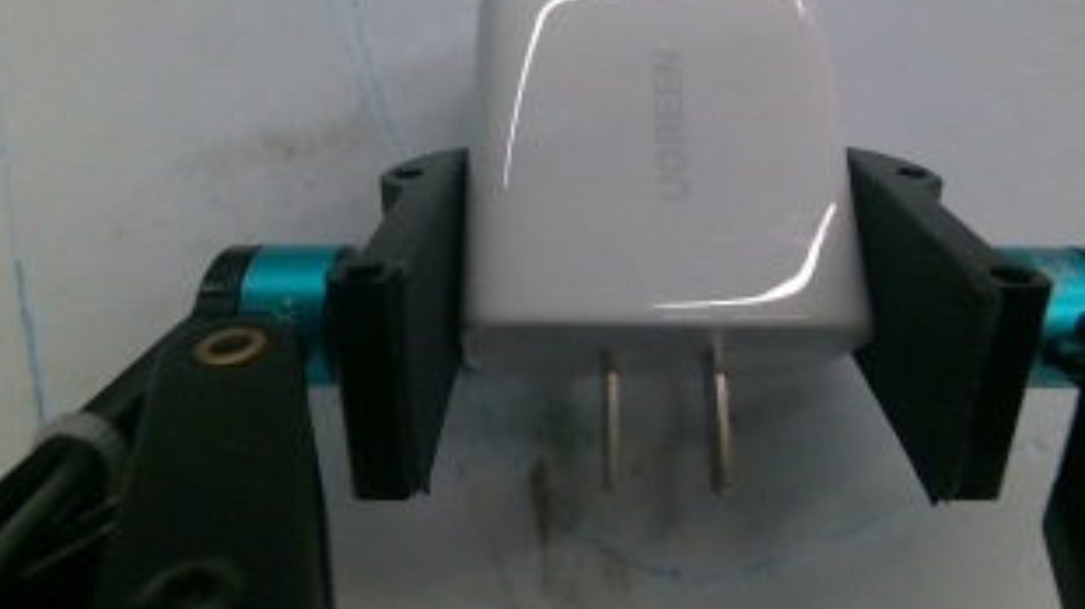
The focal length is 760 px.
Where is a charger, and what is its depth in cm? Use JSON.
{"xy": [663, 225], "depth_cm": 8.2}
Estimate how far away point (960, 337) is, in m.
0.071
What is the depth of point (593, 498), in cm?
9.9
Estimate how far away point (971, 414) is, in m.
0.070
